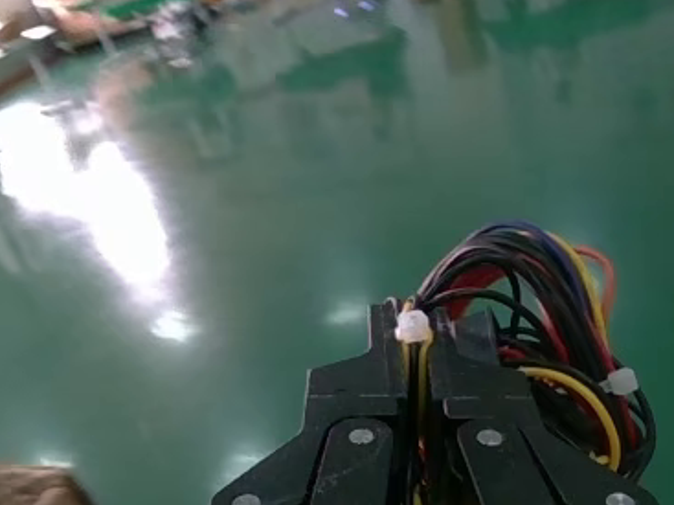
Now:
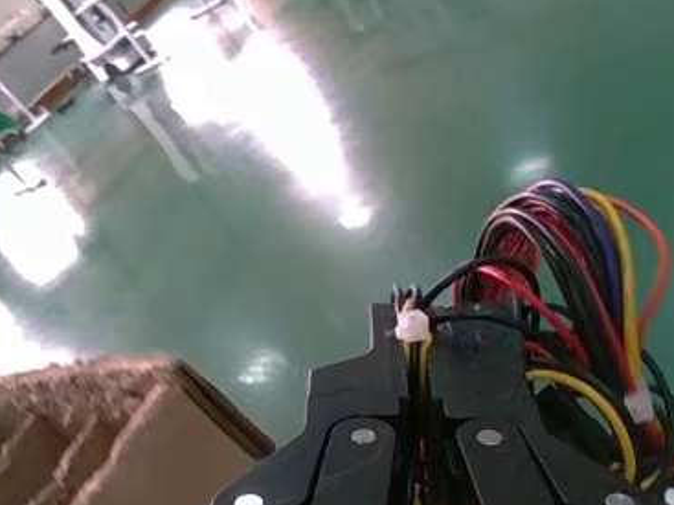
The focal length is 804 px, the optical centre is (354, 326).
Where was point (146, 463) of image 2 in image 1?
out of view
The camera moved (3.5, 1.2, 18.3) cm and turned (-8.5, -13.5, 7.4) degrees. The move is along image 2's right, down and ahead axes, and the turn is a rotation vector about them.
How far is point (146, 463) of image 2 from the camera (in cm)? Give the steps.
Match in image 1: out of view, so can't triangulate
Depth by eye ≈ 33.8 cm
